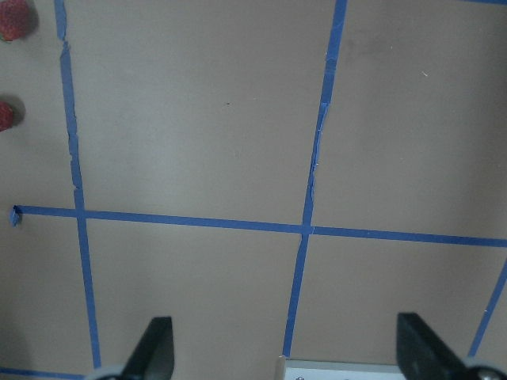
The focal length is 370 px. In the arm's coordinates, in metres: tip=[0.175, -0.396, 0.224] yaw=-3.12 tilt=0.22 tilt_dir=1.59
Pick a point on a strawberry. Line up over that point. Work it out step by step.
Strawberry: pixel (5, 111)
Where the gripper would land: (268, 177)
Offset right in the picture: about -0.241 m
Offset up in the picture: about 0.075 m
Picture right, in the arm's axes = (cos(yaw), sin(yaw)) = (cos(-3.12), sin(-3.12)) = (-1.000, -0.022)
Picture up, in the arm's axes = (-sin(yaw), cos(yaw)) = (0.022, -1.000)
Move = offset right * picture right + offset up * picture up = -0.241 * (-1.000, -0.022) + 0.075 * (0.022, -1.000) = (0.243, -0.070) m
Target = tip + move = (0.175, -0.396) + (0.243, -0.070) = (0.418, -0.466) m
Length of the move = sqrt(0.243^2 + (-0.070)^2) = 0.253 m
Already lined up (within 0.02 m)? 0.253 >= 0.02, so no
